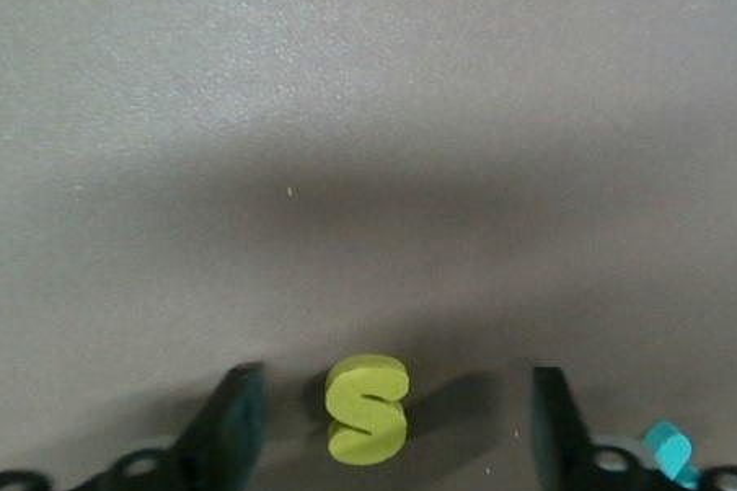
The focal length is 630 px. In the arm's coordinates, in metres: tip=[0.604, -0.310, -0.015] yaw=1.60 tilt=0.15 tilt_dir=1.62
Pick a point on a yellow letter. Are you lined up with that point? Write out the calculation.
Yellow letter: at (367, 385)
Spot straight below the gripper: (395, 394)
Offset right in the image: about -0.008 m
Offset up in the image: about 0.008 m
Image right, in the arm's axes = (cos(yaw), sin(yaw)) = (cos(1.60), sin(1.60)) = (-0.029, 1.000)
Image up, in the arm's axes = (-sin(yaw), cos(yaw)) = (-1.000, -0.029)
Move = offset right * image right + offset up * image up = -0.008 * (-0.029, 1.000) + 0.008 * (-1.000, -0.029) = (-0.008, -0.008) m
New position = tip + move = (0.604, -0.310) + (-0.008, -0.008) = (0.596, -0.318) m
Distance to move = sqrt((-0.008)^2 + (-0.008)^2) = 0.011 m
Lined up (within 0.02 m)? 0.011 < 0.02, so yes
